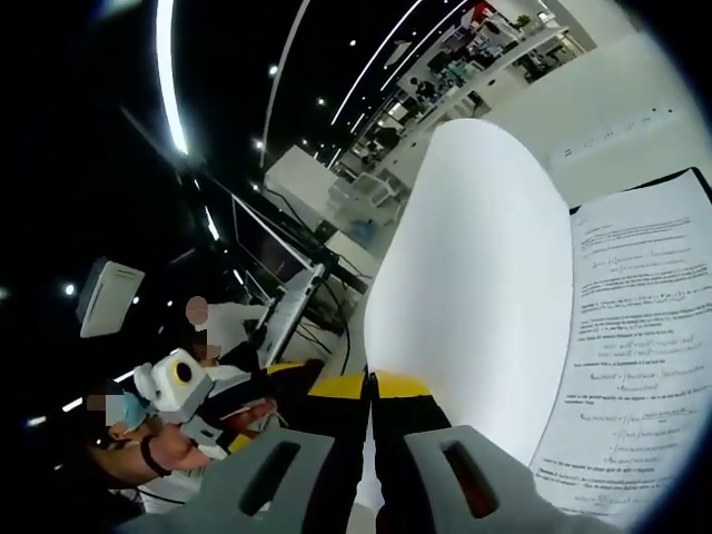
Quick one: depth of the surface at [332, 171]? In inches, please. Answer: 175
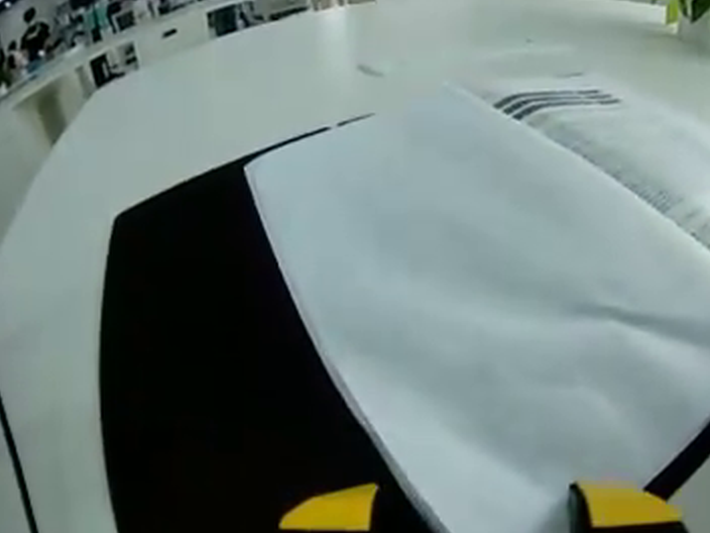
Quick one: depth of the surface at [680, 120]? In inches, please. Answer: 11
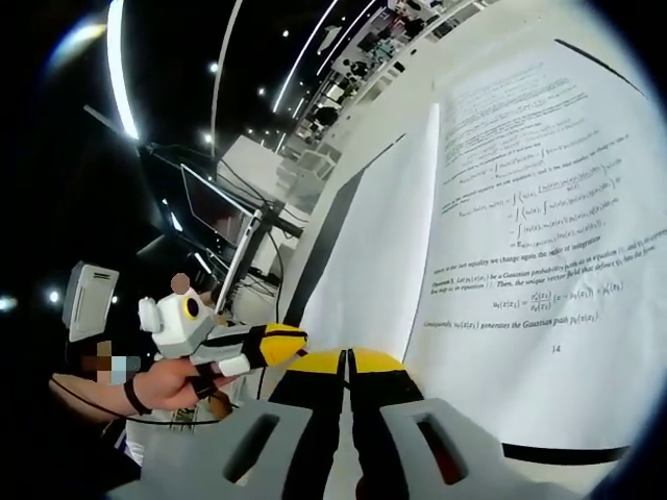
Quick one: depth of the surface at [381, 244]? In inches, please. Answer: 7
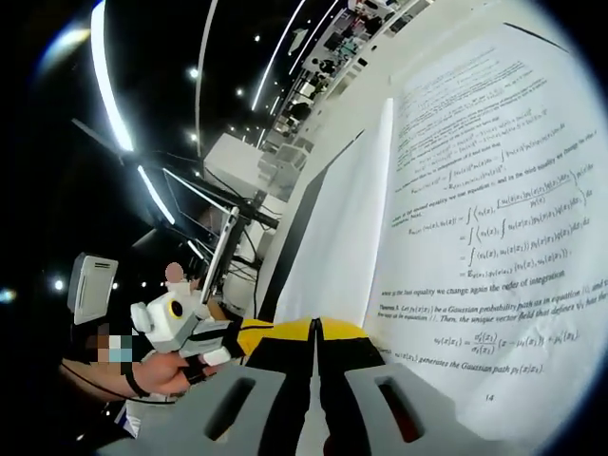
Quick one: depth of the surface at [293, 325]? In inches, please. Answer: 4
